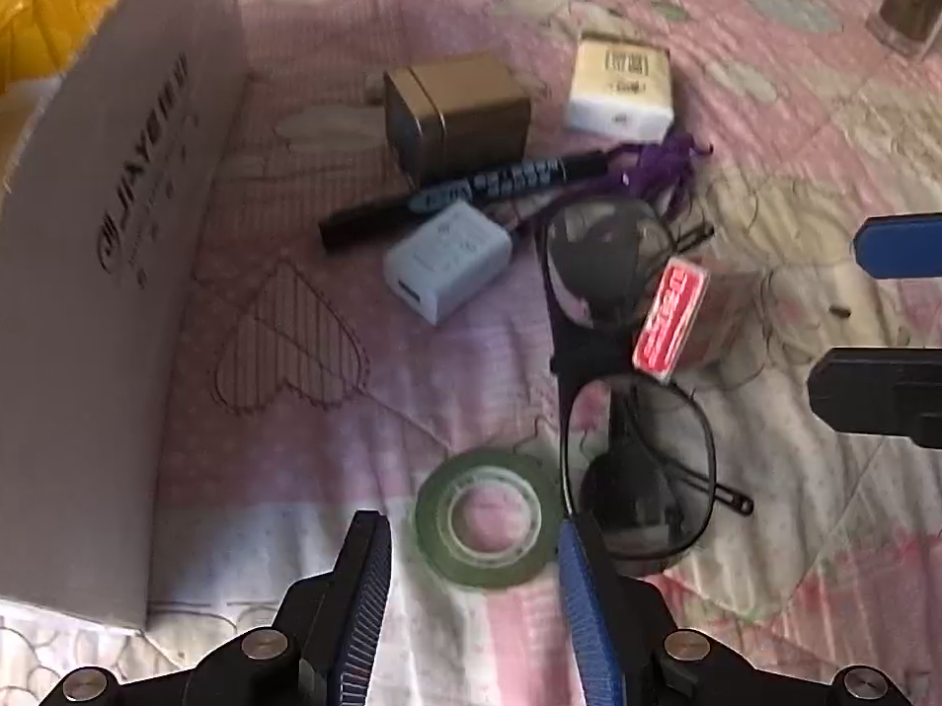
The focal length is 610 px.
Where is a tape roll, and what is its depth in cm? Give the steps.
Location: (452, 557)
Edges: (488, 448), (488, 588)
Span in the image = 588 - 448 = 140 px
Real span ≈ 4.9 cm
Depth = focal length * real span / span in the image = 610 * 4.9 / 140 = 21.4 cm
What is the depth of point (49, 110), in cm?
11.7
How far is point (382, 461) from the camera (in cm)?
21.0
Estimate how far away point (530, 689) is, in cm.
17.4
